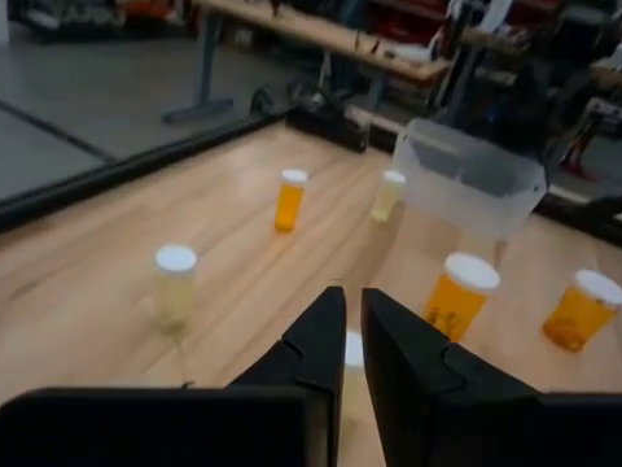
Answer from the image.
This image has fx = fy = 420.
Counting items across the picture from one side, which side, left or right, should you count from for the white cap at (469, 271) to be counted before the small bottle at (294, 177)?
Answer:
right
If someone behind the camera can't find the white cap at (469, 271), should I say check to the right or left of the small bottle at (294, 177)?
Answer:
right
